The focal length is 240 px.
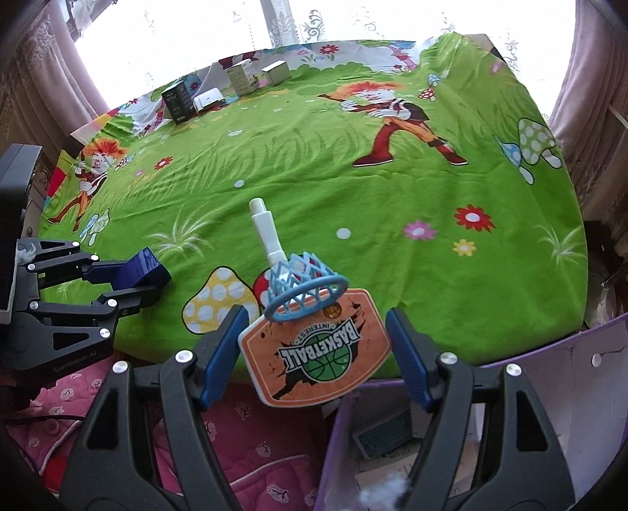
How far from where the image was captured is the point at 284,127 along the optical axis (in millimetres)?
281

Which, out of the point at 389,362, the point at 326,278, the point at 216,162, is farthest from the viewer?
the point at 216,162

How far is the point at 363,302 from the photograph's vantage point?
0.110 m

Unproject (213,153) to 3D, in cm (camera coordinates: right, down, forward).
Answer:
(-13.5, -11.9, 27.7)

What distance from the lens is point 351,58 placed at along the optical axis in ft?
1.327

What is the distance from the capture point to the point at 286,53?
43.7cm

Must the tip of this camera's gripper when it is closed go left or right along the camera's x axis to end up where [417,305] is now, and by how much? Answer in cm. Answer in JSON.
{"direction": "right", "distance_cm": 6.0}

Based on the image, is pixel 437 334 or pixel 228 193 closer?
pixel 437 334

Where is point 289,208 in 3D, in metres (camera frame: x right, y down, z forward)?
(-0.023, -0.030, 0.197)

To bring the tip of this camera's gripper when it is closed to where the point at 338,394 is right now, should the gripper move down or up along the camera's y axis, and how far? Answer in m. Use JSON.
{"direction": "down", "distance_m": 0.029}

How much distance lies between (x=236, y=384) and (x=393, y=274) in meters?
0.152

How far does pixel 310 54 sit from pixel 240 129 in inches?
12.16

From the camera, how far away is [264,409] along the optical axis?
0.160 metres

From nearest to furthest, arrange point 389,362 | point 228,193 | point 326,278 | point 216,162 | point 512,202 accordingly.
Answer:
point 326,278 < point 389,362 < point 512,202 < point 228,193 < point 216,162

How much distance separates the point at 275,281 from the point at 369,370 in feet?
0.194

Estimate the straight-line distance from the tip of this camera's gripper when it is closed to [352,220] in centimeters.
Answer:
7.9

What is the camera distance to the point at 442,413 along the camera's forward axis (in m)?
0.048

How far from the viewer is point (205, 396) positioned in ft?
0.200

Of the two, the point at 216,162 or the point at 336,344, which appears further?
the point at 216,162

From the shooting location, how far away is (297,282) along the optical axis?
0.325ft

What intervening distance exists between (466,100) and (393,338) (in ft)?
1.034

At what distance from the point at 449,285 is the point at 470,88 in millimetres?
290

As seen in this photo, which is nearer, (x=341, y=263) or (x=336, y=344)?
(x=336, y=344)

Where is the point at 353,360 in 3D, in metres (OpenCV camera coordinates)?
(0.016, 0.051, 0.099)

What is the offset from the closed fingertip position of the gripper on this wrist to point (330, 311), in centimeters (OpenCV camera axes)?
(0.4, -0.7, -2.4)

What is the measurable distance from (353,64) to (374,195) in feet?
1.296

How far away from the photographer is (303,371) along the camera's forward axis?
0.308 feet
